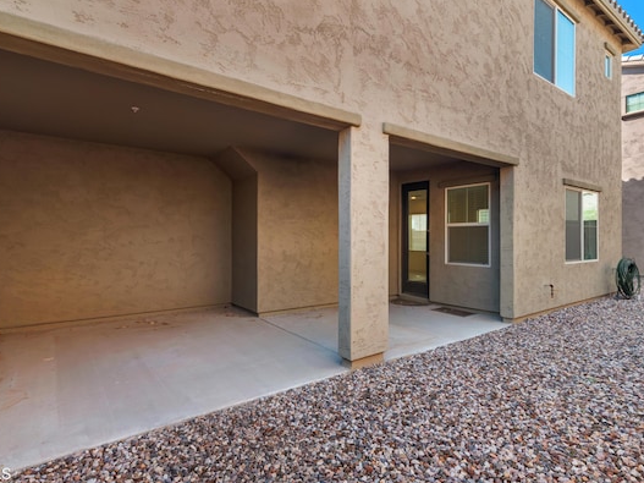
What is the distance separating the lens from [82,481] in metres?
2.16

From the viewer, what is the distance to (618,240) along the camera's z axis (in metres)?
9.35

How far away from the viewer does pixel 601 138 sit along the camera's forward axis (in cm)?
861

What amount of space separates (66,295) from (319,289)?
13.9ft

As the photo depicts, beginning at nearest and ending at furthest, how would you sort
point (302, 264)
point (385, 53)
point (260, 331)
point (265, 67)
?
point (265, 67), point (385, 53), point (260, 331), point (302, 264)

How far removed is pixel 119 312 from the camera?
6.02 m

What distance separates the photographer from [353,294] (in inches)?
154

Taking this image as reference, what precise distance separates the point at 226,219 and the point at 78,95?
3584mm

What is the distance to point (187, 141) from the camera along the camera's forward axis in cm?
565

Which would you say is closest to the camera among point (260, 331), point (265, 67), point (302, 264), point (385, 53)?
point (265, 67)

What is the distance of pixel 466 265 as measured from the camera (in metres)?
7.05

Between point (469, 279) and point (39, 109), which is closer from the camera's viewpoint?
point (39, 109)

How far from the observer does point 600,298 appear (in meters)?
8.58

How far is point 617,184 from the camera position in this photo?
9248mm

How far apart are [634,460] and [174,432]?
318 centimetres

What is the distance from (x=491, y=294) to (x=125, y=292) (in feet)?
21.1

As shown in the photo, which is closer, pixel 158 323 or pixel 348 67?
pixel 348 67

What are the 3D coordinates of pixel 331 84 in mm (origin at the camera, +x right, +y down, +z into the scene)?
(97, -1616, 3729)

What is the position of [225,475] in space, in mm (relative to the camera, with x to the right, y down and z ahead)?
(-599, 1441, 2249)

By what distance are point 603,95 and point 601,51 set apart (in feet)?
3.28

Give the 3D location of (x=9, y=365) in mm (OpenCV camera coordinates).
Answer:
(-3424, 1348, 3910)

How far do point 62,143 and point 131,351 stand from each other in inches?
138

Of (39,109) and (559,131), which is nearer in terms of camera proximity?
(39,109)
